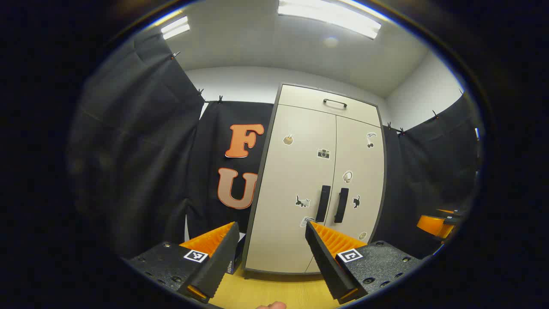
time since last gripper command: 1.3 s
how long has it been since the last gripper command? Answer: 1.3 s
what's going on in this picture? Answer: a gripper with two orange and black jaws is facing a tall pale cabinet with stickers on its doors, with black fabric hung around it.
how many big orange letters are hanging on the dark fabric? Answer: two
How much extra distance from the camera does the point at column 269, row 95 have compared with the point at column 294, row 157? Answer: 1244 mm
